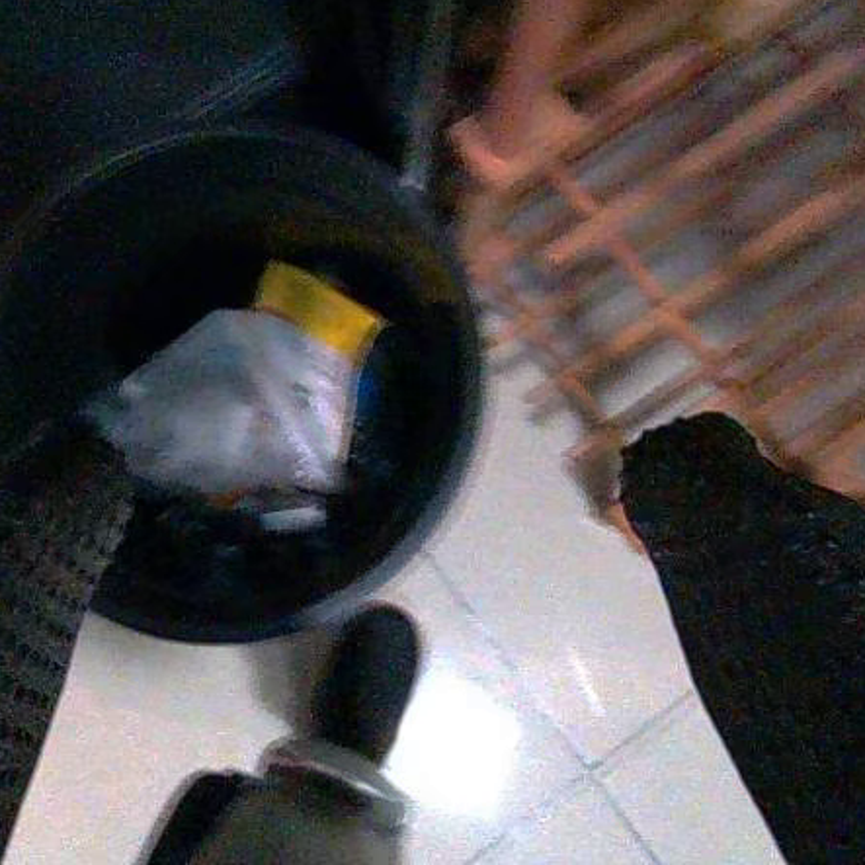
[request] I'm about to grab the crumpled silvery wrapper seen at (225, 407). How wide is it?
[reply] 11.6 centimeters
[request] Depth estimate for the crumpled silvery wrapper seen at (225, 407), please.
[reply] 50.5 centimeters
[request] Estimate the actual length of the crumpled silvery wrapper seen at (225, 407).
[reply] 16.9 centimeters
